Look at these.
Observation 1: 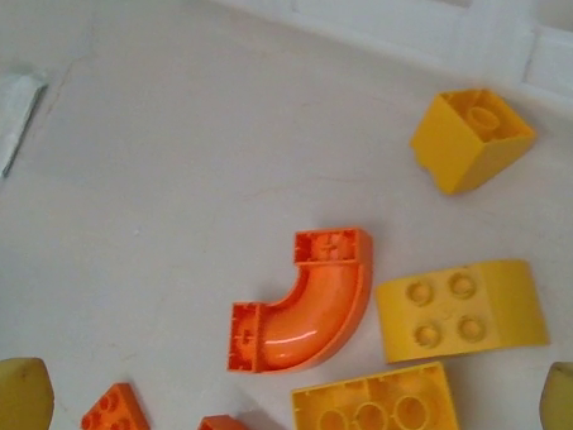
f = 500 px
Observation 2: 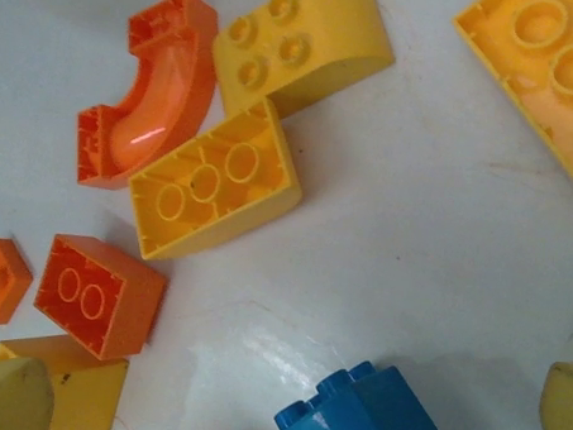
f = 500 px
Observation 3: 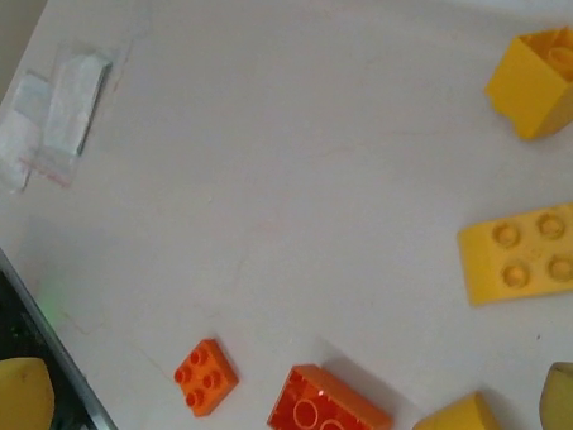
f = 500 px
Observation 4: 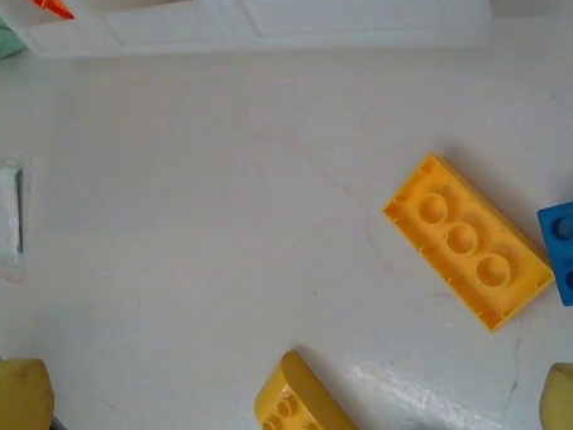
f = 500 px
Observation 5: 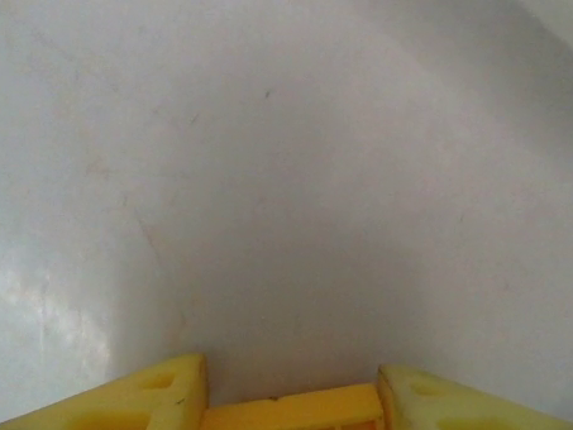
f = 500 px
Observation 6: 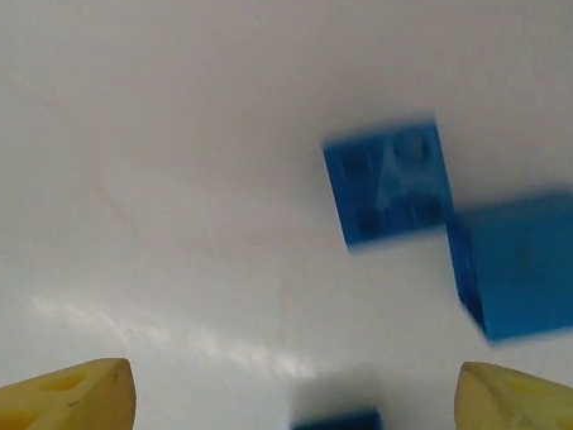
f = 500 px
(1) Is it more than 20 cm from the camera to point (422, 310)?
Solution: No
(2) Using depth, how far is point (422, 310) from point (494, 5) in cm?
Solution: Looks like 9.6 cm.
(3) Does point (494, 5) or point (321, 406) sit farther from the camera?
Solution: Point (321, 406), I'd say.
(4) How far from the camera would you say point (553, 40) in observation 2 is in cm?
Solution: 12.0 cm, roughly.
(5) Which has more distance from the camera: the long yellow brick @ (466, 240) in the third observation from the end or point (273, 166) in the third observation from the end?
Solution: Point (273, 166) in the third observation from the end, by depth.
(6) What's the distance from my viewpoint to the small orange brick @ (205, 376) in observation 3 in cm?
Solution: 27.9 cm, roughly.
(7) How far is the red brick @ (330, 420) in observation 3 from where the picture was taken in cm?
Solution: The depth is 22.0 cm.
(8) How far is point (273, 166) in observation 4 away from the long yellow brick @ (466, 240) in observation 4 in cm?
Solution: approx 11.4 cm
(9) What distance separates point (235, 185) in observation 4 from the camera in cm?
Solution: Its depth is about 28.5 cm.
